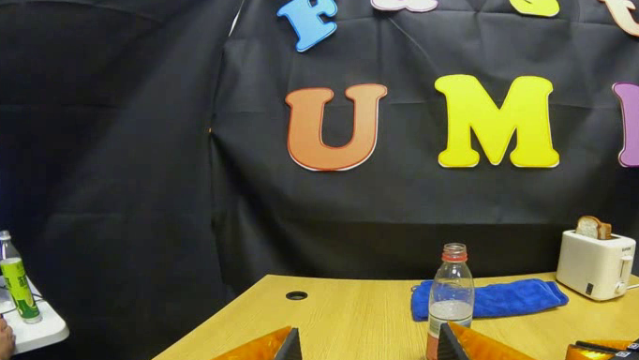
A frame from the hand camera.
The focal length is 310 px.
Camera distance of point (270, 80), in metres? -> 0.88 m
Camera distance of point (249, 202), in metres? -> 0.87 m
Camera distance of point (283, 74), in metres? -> 0.88 m
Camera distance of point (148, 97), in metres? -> 0.72 m
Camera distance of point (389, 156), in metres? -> 0.75 m
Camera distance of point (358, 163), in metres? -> 0.77 m
